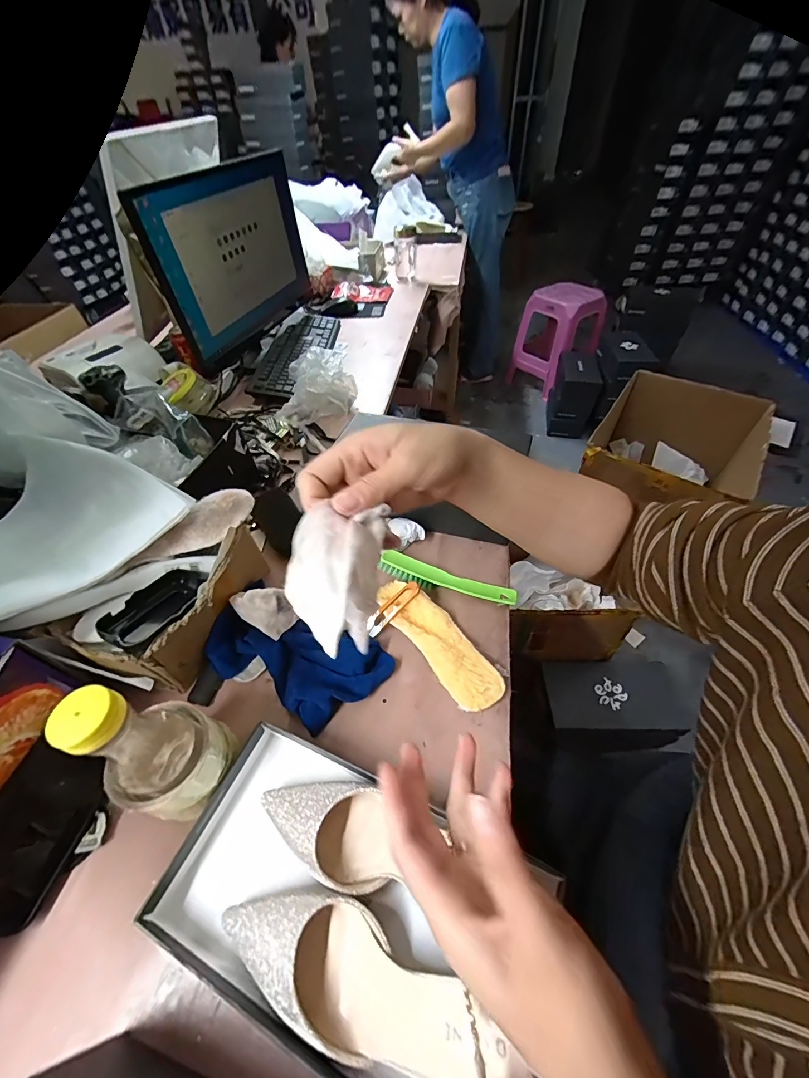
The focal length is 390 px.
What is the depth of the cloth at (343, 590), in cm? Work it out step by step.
Opposite edges: (352, 516), (333, 658)
Physical span ≈ 8.4 cm
Apparent span = √((352 − 333)² + (658 − 516)²) = 143 px
Distance from the camera = focal length × physical span ÷ apparent span = 390 × 8.4 ÷ 143 = 22.9 cm
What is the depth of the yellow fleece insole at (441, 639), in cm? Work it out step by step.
Opposite edges: (383, 586), (495, 705)
Physical span ≈ 19.8 cm
Apparent span = √((495 − 383)² + (705 − 586)²) = 163 px
Distance from the camera = focal length × physical span ÷ apparent span = 390 × 19.8 ÷ 163 = 47.4 cm
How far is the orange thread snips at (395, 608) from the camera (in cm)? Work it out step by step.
Opposite edges: (417, 583), (369, 634)
Physical span ≈ 8.9 cm
Apparent span = √((417 − 369)² + (634 − 583)²) = 70 px
Distance from the camera = focal length × physical span ÷ apparent span = 390 × 8.9 ÷ 70 = 49.6 cm
